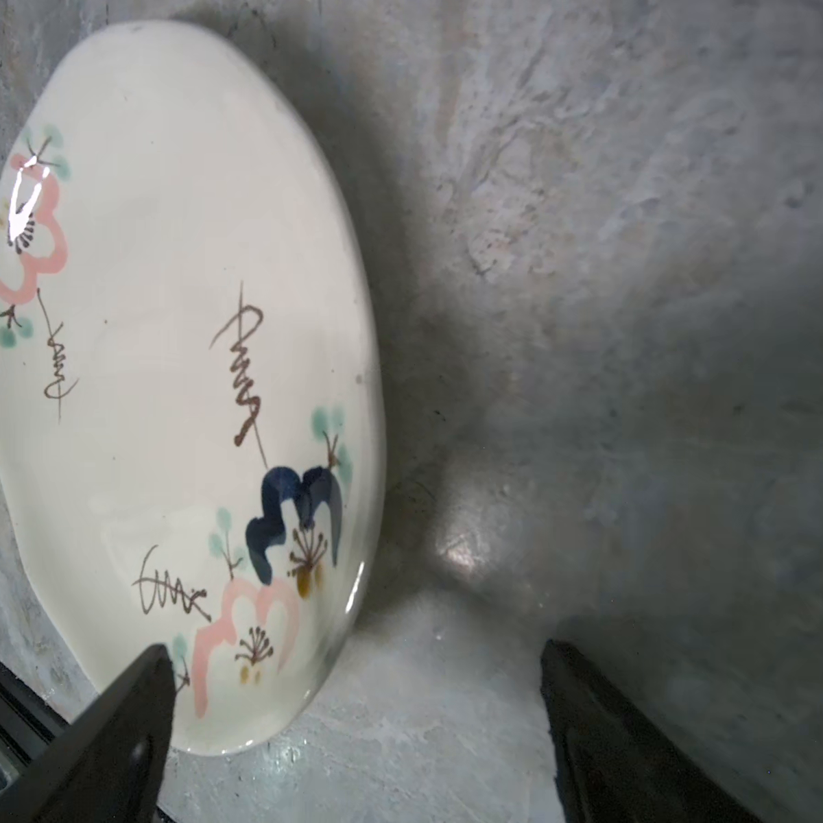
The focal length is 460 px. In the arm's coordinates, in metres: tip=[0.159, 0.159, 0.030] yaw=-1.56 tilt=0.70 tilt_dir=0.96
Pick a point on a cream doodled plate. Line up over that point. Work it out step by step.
Cream doodled plate: at (183, 389)
Where the gripper would land: (408, 614)
Gap right in the picture ≈ -0.073 m
Gap up in the picture ≈ 0.051 m
Picture right, in the arm's axes = (cos(yaw), sin(yaw)) = (cos(-1.56), sin(-1.56)) = (0.011, -1.000)
Picture up, in the arm's axes = (-sin(yaw), cos(yaw)) = (1.000, 0.011)
Move = gap right · picture right + gap up · picture up = -0.073 · (0.011, -1.000) + 0.051 · (1.000, 0.011) = (0.050, 0.074) m
Goal = tip + move = (0.159, 0.159) + (0.050, 0.074) = (0.209, 0.233) m
Distance to move = √(0.050² + 0.074²) = 0.089 m
Lined up already (within 0.02 m)? 0.089 ≥ 0.02, so no
